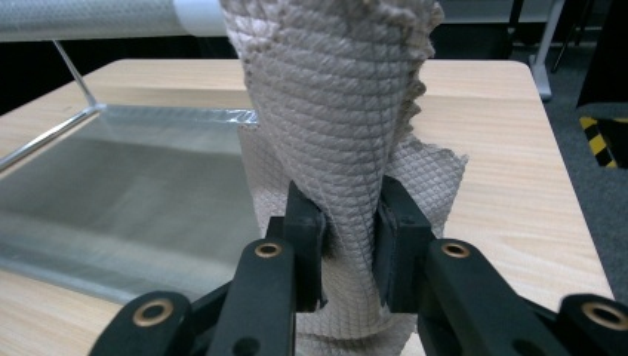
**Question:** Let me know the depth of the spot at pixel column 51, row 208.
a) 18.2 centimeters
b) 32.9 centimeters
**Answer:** b

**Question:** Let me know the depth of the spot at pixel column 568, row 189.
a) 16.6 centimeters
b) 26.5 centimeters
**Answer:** b

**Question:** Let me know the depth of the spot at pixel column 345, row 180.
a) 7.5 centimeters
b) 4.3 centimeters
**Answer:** a

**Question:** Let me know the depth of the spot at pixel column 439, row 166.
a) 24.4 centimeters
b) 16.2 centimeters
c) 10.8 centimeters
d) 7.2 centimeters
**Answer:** c

